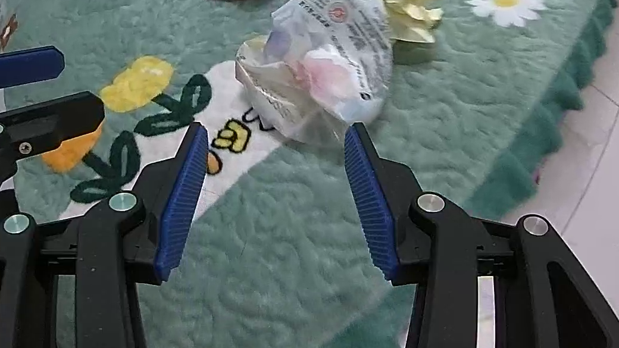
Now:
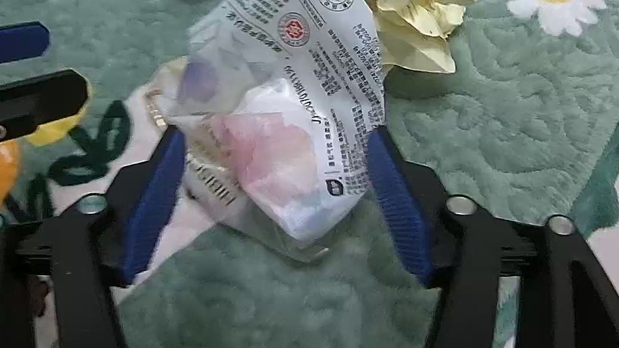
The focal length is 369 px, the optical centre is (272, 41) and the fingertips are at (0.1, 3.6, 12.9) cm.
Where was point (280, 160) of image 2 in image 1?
[332, 82]
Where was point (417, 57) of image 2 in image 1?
[410, 32]
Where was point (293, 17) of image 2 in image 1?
[337, 5]
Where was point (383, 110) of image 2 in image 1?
[391, 55]
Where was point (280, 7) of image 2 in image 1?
out of view
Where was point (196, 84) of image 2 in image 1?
[276, 45]
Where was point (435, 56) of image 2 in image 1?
[421, 32]
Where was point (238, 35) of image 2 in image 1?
[305, 14]
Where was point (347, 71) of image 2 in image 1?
[369, 33]
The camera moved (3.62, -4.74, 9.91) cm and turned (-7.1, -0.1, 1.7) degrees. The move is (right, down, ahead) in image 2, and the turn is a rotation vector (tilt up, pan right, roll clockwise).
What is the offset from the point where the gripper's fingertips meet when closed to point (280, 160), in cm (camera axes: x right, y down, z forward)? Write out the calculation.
In image 1: (332, 82)
Lens distortion: small
With the camera's turn undone = (332, 82) rotated by (7.1, 0.1, -1.7) degrees = (333, 34)
Parallax in y = 34 − 160 = -126 px
Pixels from centre = 34 − 41 = -7 px
Depth = (focal length × move down − pixels from centre × move ahead) / parallax = (369 × (-4.74) − (-7) × 9.91) / (-126) = (-1749.06 − (-69.37)) / (-126) = -1679.69 / (-126) = 13.3 cm
Right of the camera ≈ 0.3 cm
Down from the camera ≈ 4.5 cm
Offset = (right, down, depth) − fingertips = (0.3, 4.5, 13.3) − (0.1, 3.6, 12.9) = (0.2, 0.9, 0.4) cm
Between the fingers? yes
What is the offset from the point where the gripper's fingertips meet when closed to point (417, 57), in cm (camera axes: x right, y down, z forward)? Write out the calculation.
In image 1: (410, 32)
Lens distortion: small
With the camera's turn undone = (410, 32) rotated by (7.1, 0.1, -1.7) degrees = (411, -18)
Parallax in y = -18 − 57 = -75 px
Pixels from centre = -18 − 41 = -59 px
Depth = (focal length × move down − pixels from centre × move ahead) / parallax = (369 × (-4.74) − (-59) × 9.91) / (-75) = (-1749.06 − (-584.69)) / (-75) = -1164.37 / (-75) = 15.5 cm
Right of the camera ≈ 6.5 cm
Down from the camera ≈ 0.7 cm
Offset = (right, down, depth) − fingertips = (6.5, 0.7, 15.5) − (0.1, 3.6, 12.9) = (6.4, -2.9, 2.6) cm
Between the fingers? no
